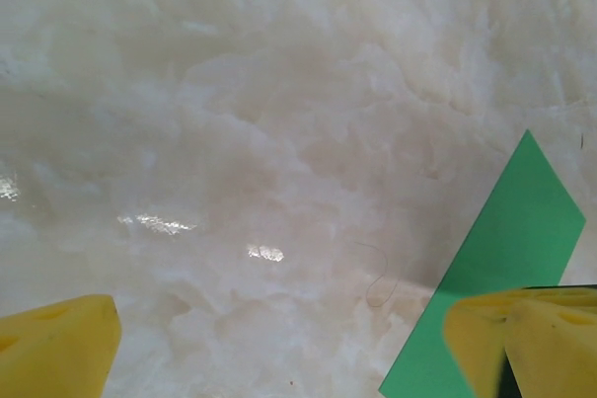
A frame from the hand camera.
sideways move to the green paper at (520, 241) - 14 cm to the right
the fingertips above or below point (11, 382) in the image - above
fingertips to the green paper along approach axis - 14 cm
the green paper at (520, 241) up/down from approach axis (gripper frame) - 8 cm down
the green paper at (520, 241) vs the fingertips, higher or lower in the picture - higher
